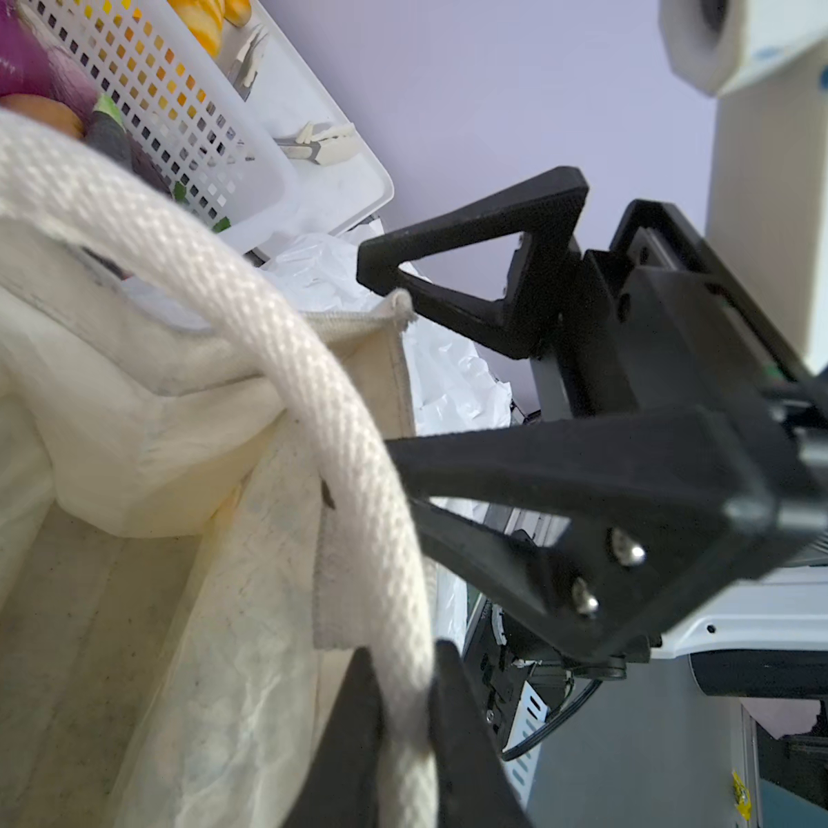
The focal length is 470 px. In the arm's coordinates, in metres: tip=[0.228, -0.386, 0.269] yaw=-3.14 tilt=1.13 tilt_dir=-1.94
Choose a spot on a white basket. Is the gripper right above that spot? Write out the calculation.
White basket: pixel (131, 41)
Going straight down, the gripper lands at: (122, 699)
Offset right in the picture ≈ -0.115 m
Offset up in the picture ≈ 0.389 m
Picture right, in the arm's axes = (cos(yaw), sin(yaw)) = (cos(-3.14), sin(-3.14)) = (-1.000, -0.002)
Picture up, in the arm's axes = (-sin(yaw), cos(yaw)) = (0.002, -1.000)
Move = offset right × picture right + offset up × picture up = -0.115 × (-1.000, -0.002) + 0.389 × (0.002, -1.000) = (0.116, -0.389) m
Goal = tip + move = (0.228, -0.386) + (0.116, -0.389) = (0.344, -0.775) m
Distance to move = √(0.116² + (-0.389)²) = 0.406 m
Lined up (within 0.02 m)? 0.406 ≥ 0.02, so no
